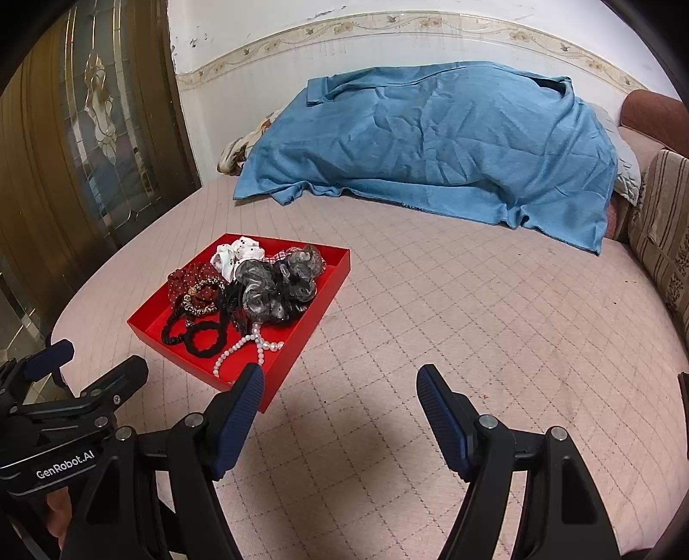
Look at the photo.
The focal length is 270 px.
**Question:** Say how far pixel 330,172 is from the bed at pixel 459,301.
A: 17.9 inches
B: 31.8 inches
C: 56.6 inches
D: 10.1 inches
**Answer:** A

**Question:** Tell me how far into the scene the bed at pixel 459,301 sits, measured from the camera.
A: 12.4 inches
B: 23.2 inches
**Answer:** A

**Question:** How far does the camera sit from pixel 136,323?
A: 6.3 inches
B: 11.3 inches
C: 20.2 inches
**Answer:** B

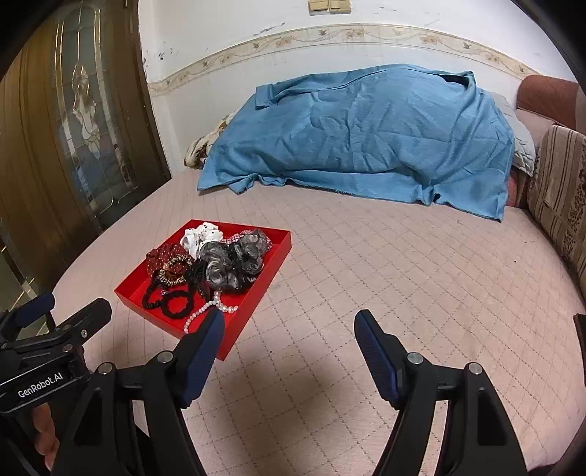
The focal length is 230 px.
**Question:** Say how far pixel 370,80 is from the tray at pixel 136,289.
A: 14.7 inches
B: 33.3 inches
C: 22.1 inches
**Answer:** B

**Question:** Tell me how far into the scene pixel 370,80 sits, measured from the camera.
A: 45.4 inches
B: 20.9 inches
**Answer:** B

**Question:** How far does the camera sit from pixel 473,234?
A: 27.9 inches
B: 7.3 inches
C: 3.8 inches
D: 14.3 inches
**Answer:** D

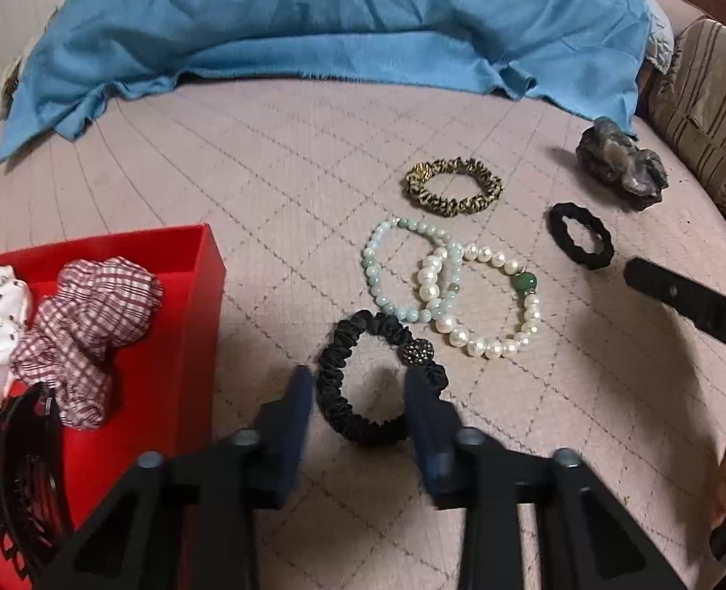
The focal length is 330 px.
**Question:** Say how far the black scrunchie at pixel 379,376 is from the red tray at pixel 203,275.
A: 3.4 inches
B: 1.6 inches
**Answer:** A

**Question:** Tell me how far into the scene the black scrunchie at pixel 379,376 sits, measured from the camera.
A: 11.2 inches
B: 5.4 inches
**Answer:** B

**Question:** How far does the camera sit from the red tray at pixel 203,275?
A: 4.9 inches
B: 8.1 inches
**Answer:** A

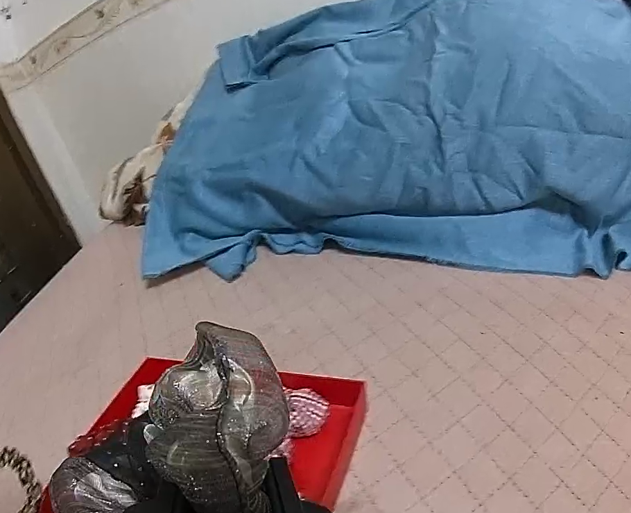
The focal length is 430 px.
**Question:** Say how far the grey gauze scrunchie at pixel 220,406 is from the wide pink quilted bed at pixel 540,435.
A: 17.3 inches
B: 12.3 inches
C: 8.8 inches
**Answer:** B

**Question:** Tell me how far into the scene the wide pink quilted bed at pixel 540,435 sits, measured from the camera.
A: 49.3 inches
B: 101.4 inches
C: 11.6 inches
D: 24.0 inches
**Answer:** C

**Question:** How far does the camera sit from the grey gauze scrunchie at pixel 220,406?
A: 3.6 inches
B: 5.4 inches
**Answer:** A

